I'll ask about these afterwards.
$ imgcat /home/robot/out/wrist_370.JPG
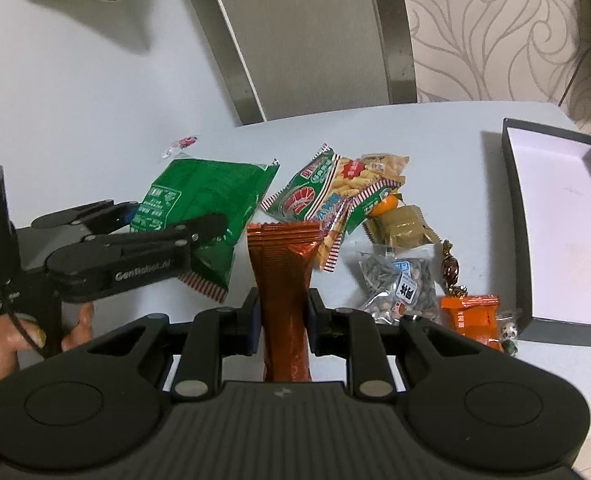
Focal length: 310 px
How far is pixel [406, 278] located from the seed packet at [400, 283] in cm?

0.8 cm

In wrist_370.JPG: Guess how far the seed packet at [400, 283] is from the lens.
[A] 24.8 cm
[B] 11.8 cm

[A] 24.8 cm

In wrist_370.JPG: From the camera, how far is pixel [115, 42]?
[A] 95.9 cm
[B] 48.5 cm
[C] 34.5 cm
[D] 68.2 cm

[B] 48.5 cm

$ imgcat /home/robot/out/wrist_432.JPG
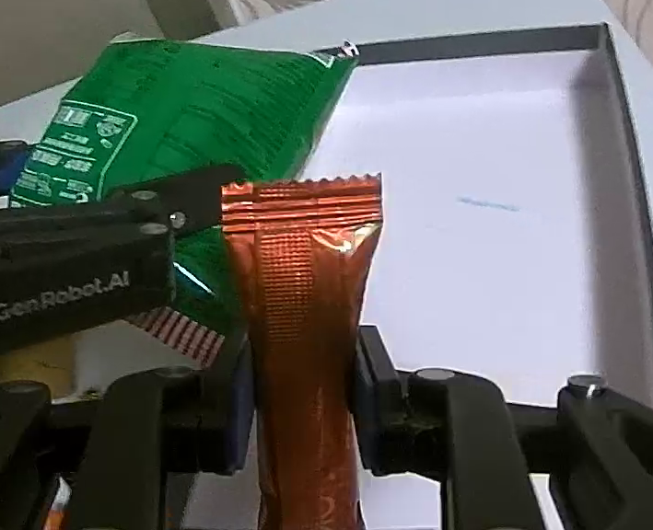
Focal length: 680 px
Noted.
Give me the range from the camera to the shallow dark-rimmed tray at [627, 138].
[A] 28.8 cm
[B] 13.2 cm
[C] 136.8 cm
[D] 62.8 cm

[A] 28.8 cm

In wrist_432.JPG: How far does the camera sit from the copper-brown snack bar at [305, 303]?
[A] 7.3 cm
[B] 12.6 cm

[B] 12.6 cm

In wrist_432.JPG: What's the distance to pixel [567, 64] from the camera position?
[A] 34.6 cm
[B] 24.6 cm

[A] 34.6 cm

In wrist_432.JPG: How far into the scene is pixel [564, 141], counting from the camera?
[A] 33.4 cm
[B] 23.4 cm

[A] 33.4 cm

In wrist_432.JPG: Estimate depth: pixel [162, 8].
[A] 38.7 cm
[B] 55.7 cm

[B] 55.7 cm

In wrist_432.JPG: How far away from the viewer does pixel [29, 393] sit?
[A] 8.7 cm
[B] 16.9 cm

[A] 8.7 cm

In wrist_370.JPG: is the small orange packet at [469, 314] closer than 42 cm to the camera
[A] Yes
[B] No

[A] Yes

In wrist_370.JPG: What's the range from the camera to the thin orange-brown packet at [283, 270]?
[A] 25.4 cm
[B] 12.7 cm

[B] 12.7 cm

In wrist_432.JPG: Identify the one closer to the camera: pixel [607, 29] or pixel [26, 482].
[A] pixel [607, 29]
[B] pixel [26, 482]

[B] pixel [26, 482]

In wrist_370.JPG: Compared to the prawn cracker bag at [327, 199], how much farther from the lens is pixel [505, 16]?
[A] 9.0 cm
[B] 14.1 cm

[A] 9.0 cm

